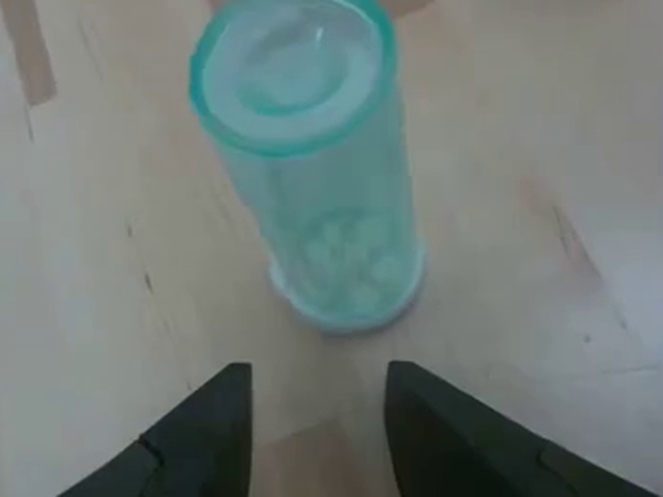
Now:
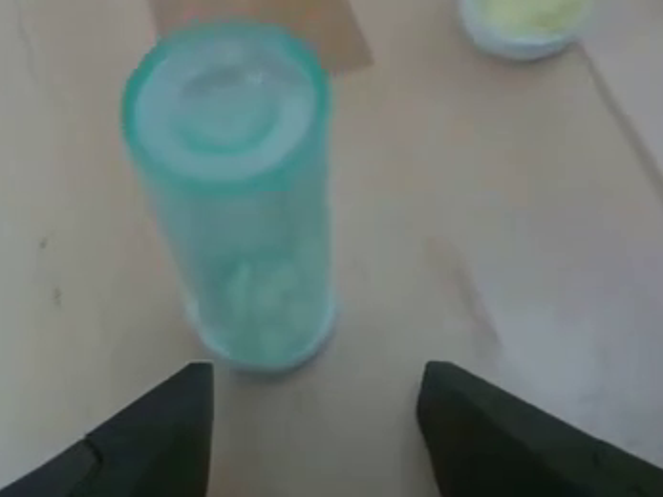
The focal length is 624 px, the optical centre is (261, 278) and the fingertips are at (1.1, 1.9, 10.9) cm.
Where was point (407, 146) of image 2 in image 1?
[481, 81]
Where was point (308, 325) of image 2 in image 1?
[398, 279]
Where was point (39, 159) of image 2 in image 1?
[113, 150]
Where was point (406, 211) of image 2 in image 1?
[486, 150]
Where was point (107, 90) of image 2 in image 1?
[172, 71]
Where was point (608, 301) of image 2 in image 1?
out of view
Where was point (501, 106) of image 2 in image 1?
[580, 23]
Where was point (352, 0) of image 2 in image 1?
out of view
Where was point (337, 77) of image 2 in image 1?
[399, 19]
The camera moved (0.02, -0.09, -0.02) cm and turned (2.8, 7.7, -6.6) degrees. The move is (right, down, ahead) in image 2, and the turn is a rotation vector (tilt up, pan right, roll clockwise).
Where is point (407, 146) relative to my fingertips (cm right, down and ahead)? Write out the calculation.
Match in image 1: (481, 81)
Lens distortion: small
Corrected for the turn = (481, 81) rotated by (-2.8, -7.7, 6.6) degrees = (407, 141)
Shift in y = 141 − 146 = -5 px, too small to triangulate
Depth by eye ≈ 13.1 cm
Right of the camera = (x − centre x) × depth / focal length = (407 − 261) × 13.1 / 624 = 3.1 cm
Down from the camera = (y − centre y) × depth / focal length = (146 − 278) × 13.1 / 624 = -2.8 cm
Offset = (right, down, depth) − fingertips = (3.1, -2.8, 13.1) − (1.1, 1.9, 10.9) = (2.0, -4.7, 2.2) cm
Would the fingertips close on that exact spot? no
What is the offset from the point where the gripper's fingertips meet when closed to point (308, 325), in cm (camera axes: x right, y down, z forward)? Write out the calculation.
Match in image 1: (398, 279)
Lens distortion: small
Corrected for the turn = (398, 279) rotated by (-2.8, -7.7, 6.6) degrees = (310, 320)
Shift in y = 320 − 325 = -5 px, too small to triangulate
Depth by eye ≈ 10.7 cm
Right of the camera = (x − centre x) × depth / focal length = (308 − 261) × 10.7 / 624 = 0.8 cm
Down from the camera = (y − centre y) × depth / focal length = (325 − 278) × 10.7 / 624 = 0.8 cm
Offset = (right, down, depth) − fingertips = (0.8, 0.8, 10.7) − (1.1, 1.9, 10.9) = (-0.3, -1.1, -0.2) cm
Would the fingertips close on that exact spot? maybe
